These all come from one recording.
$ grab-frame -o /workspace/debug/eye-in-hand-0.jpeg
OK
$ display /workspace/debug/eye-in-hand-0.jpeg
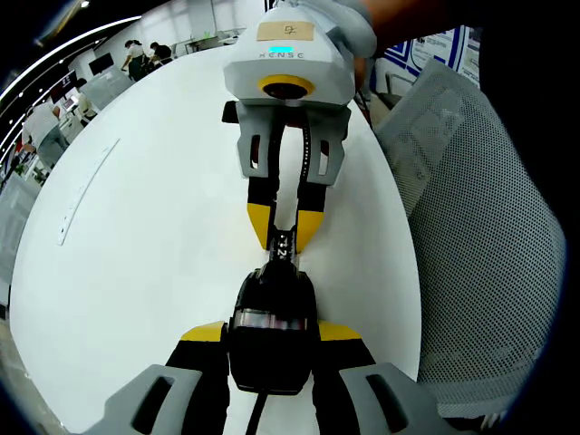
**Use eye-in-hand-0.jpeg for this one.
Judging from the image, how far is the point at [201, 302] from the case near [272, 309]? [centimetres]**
About 11 cm.

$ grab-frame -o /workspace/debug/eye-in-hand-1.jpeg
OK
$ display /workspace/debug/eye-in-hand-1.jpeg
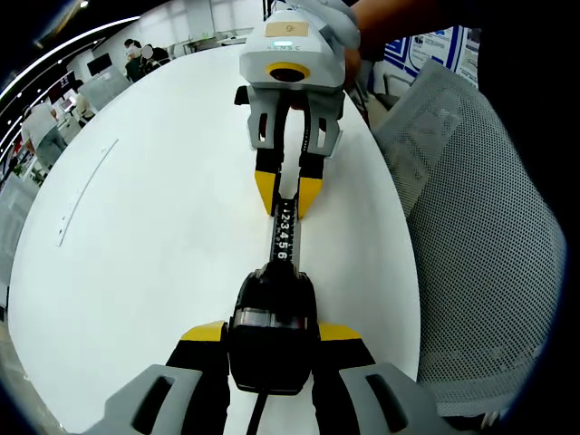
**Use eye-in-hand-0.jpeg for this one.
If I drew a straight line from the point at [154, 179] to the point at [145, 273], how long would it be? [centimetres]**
About 15 cm.

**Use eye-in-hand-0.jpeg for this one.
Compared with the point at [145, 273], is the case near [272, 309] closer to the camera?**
Yes.

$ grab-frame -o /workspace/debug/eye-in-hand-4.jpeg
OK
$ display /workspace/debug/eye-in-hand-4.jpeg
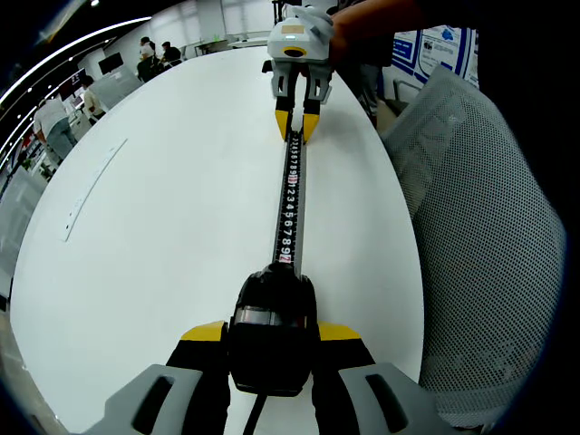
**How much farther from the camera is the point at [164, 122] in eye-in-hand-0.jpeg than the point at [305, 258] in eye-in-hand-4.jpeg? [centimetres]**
15 cm.

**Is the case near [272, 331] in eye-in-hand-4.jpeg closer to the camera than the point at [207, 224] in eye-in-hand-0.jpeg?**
Yes.

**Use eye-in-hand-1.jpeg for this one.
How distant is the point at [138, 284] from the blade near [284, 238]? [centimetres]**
About 18 cm.

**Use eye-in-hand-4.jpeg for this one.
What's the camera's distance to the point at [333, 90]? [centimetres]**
About 39 cm.

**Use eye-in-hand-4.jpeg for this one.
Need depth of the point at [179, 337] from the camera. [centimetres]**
About 15 cm.

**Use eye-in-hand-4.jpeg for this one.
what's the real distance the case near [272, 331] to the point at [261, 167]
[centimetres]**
About 21 cm.

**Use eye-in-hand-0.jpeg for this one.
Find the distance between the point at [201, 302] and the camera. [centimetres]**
About 17 cm.

